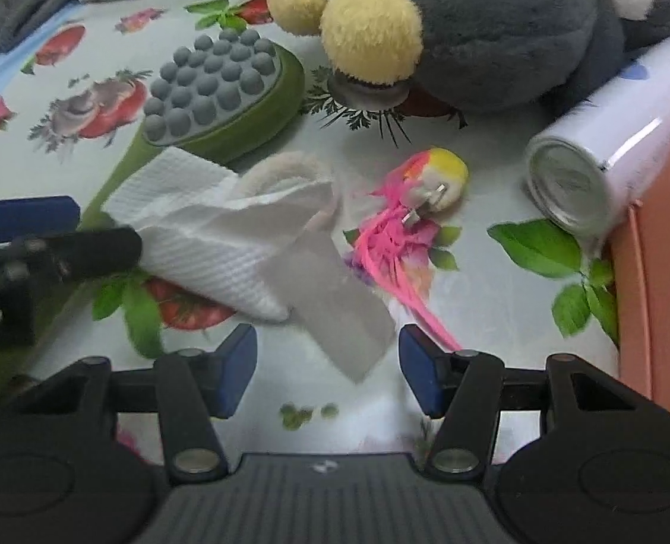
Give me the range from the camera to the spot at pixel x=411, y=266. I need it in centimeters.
The spot at pixel x=411, y=266 sits about 21.8 cm away.
